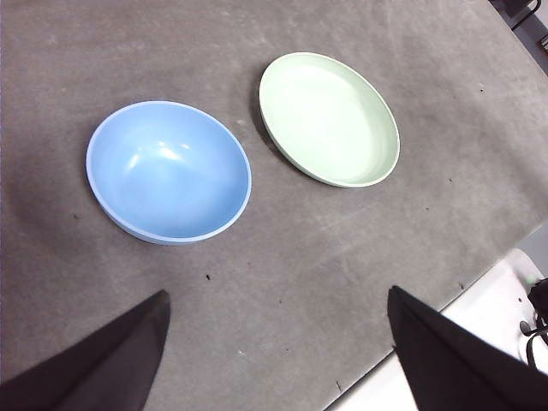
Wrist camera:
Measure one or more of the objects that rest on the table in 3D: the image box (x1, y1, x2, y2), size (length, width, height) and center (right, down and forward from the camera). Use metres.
1. blue bowl: [86, 101, 252, 245]; [0.133, 0.131, 0.057]; [-0.094, -0.023, 0.356] m
2. light green plate: [259, 52, 399, 188]; [0.190, 0.190, 0.021]; [0.070, -0.113, 0.503] m

